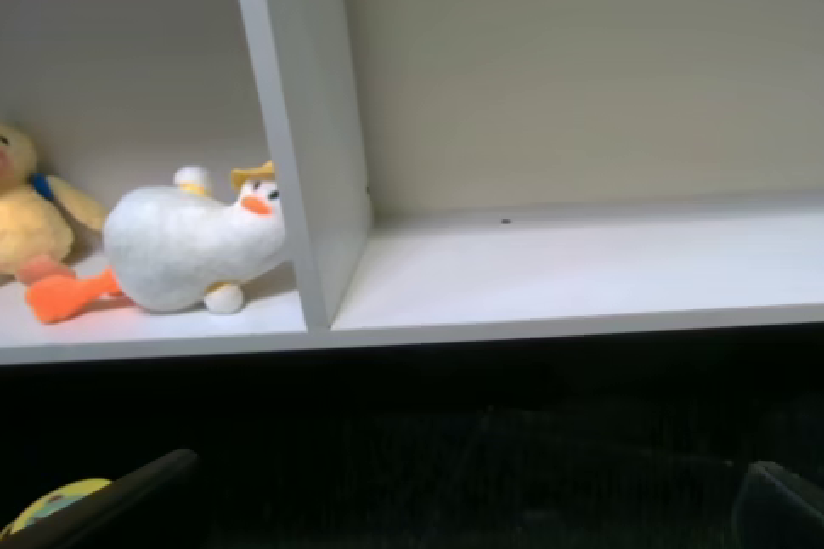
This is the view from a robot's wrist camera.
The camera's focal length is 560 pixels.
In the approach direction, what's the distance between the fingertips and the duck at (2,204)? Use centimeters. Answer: 28.5
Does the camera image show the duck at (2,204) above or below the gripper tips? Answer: above
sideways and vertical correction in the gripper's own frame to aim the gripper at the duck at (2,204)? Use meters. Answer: left 0.330, then down 0.052
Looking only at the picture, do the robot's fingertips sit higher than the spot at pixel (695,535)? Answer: yes
